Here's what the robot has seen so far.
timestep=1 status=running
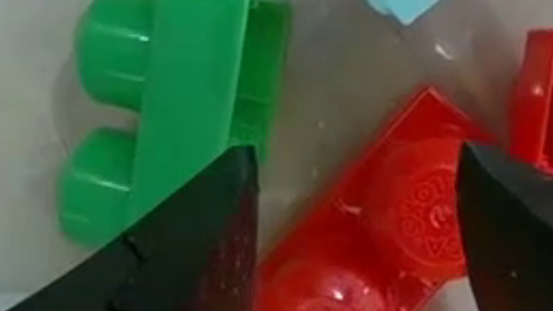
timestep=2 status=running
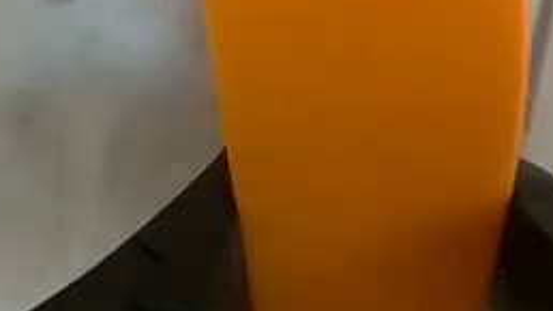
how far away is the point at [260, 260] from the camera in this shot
Approximately 8.8 cm.
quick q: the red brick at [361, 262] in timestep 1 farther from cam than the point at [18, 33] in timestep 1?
no
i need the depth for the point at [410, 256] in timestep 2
Close to 8.9 cm.
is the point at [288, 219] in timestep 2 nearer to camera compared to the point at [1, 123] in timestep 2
yes
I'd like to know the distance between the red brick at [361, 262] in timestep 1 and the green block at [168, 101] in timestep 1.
roughly 4.8 cm
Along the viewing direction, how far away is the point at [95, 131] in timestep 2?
Roughly 11.7 cm from the viewpoint.
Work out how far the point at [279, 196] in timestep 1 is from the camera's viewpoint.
About 17.3 cm from the camera.
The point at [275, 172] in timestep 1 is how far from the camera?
That's 17.3 cm.
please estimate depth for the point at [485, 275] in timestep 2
Roughly 8.7 cm from the viewpoint.
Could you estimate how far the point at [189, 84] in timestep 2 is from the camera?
About 11.6 cm.
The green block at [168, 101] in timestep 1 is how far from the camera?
About 13.8 cm from the camera.
